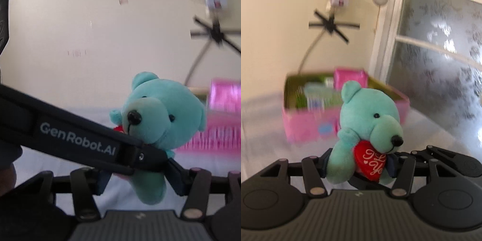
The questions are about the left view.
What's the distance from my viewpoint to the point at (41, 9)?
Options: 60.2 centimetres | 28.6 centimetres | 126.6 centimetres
60.2 centimetres
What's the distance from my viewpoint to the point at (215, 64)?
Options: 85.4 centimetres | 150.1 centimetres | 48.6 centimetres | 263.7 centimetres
48.6 centimetres
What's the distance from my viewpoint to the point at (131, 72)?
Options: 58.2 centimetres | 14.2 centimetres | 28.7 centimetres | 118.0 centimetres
58.2 centimetres
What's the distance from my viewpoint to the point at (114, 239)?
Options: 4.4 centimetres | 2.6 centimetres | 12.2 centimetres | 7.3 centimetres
4.4 centimetres
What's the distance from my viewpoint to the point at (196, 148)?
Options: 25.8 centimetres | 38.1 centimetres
25.8 centimetres
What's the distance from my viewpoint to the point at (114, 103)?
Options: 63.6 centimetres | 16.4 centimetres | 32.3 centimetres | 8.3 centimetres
63.6 centimetres
